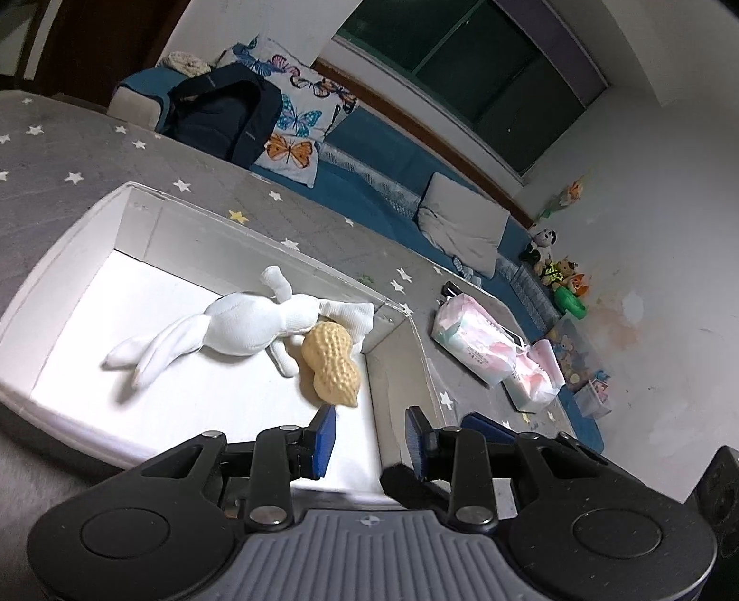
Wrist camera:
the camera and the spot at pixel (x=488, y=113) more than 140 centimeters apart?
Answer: Yes.
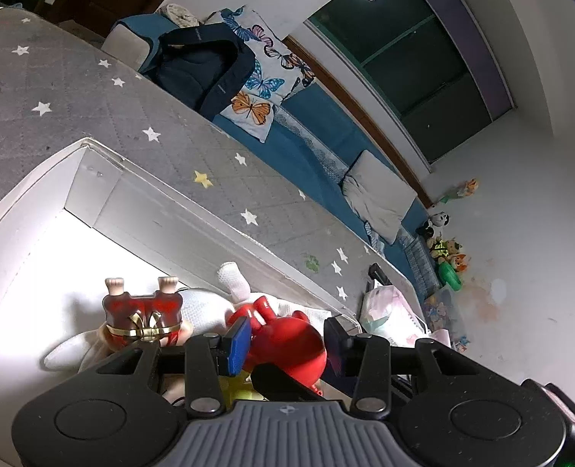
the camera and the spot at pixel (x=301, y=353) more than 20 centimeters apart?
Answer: No.
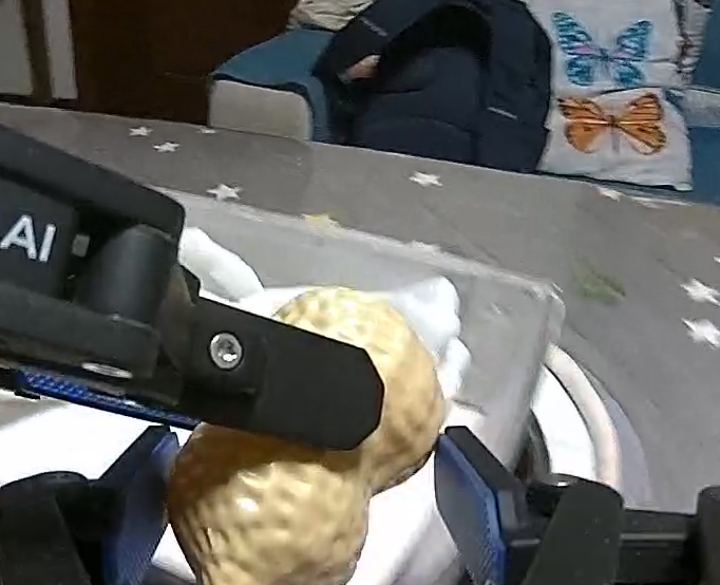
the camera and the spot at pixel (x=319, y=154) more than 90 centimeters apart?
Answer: No.
